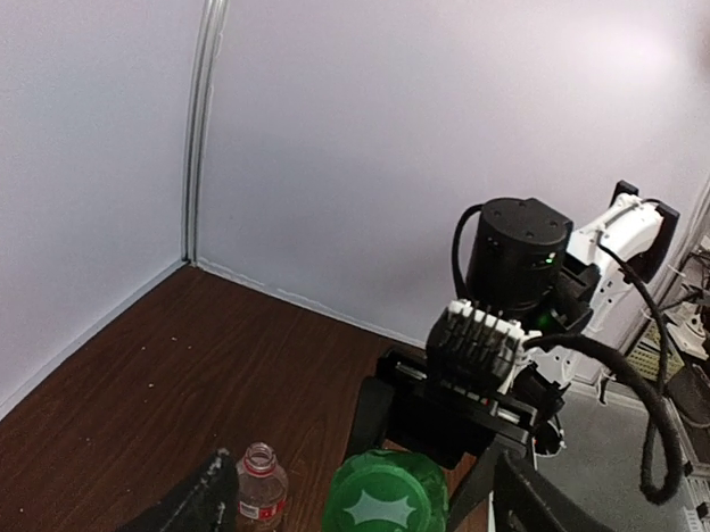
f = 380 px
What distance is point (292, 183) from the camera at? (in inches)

It's roughly 29.3 in from the lens.

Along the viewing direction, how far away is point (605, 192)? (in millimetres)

The camera is 583 mm from point (605, 192).

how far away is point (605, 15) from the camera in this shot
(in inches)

17.9 in from the camera.

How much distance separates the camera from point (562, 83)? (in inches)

Depth: 20.9 in.

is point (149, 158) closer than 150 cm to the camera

yes

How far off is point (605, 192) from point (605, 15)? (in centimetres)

It's about 32.0 cm.

